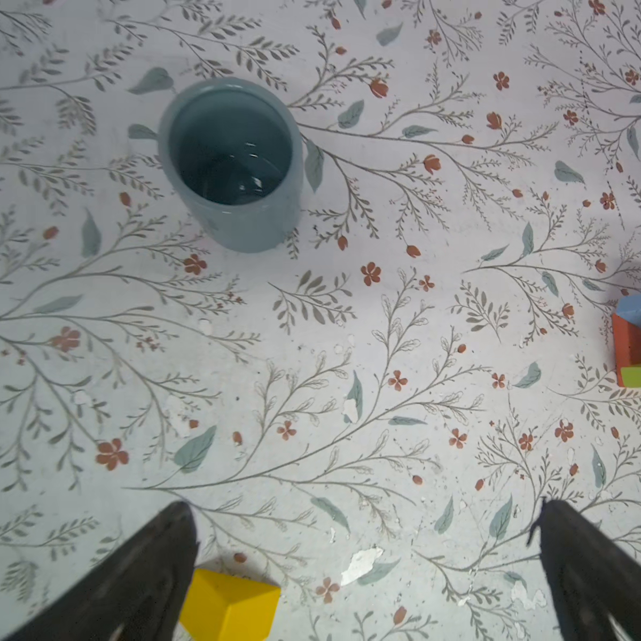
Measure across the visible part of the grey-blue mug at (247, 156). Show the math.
Actual size ~ 7.4 cm
Edges: (180, 197), (297, 127)
Size in the image = sqrt((297 - 180)**2 + (197 - 127)**2) = 136 px
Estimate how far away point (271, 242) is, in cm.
25.1
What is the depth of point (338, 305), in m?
0.27
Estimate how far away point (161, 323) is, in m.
0.25
